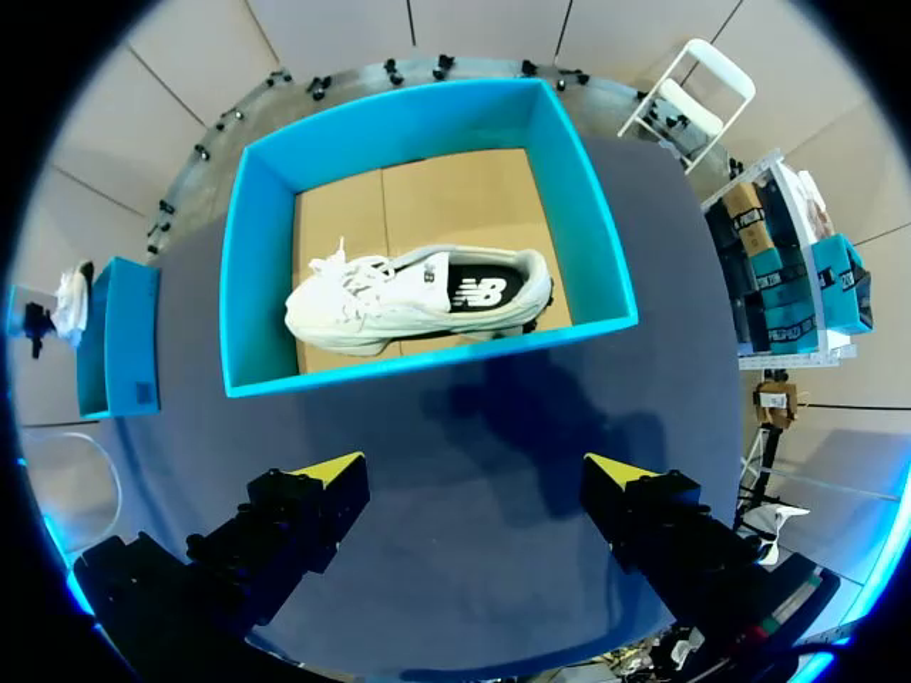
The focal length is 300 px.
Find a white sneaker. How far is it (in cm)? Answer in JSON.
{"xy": [420, 299], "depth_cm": 24.4}
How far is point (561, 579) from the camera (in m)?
0.336
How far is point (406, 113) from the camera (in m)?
0.264
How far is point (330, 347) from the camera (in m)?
0.308
